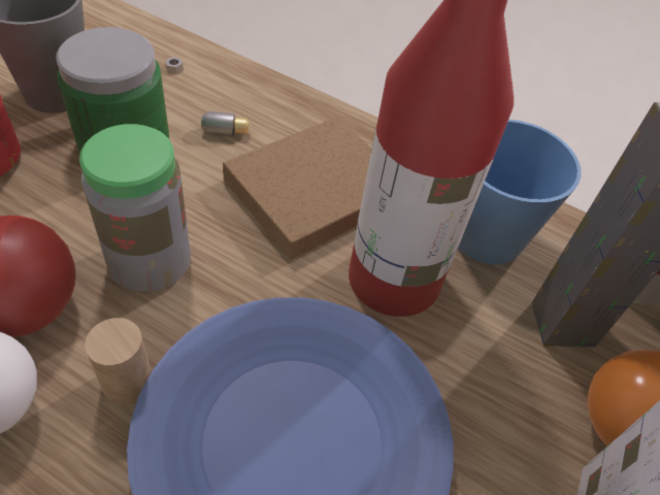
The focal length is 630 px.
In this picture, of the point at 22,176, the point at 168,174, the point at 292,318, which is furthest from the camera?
the point at 22,176

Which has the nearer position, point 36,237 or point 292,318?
point 36,237

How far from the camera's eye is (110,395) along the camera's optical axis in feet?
1.35

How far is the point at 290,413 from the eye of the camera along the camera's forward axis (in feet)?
1.39

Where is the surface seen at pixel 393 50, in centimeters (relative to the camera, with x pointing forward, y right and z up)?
(219.5, 22.3, 69.3)

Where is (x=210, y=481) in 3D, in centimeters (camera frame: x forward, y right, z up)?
(38.9, -7.4, -14.5)

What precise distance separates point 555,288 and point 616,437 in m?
0.11

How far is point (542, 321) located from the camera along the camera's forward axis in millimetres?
481

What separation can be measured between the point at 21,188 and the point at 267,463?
0.32 meters

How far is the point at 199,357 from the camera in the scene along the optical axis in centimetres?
43.1

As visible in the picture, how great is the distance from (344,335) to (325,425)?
6.7 centimetres

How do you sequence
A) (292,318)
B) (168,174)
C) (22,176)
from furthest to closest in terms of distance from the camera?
(22,176), (292,318), (168,174)

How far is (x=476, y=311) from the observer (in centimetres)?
49.4

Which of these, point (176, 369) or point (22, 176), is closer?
point (176, 369)

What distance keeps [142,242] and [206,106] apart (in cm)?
23.7

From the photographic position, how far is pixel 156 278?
0.46m

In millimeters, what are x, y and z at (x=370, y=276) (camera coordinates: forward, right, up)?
(462, 30, -22)

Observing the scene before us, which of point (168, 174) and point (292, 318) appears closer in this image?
point (168, 174)

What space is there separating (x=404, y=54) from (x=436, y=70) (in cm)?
2.9

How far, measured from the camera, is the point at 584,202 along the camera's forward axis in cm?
179.7

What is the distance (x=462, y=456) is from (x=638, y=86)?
2156mm

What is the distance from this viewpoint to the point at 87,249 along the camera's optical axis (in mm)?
498

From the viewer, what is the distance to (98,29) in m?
0.52
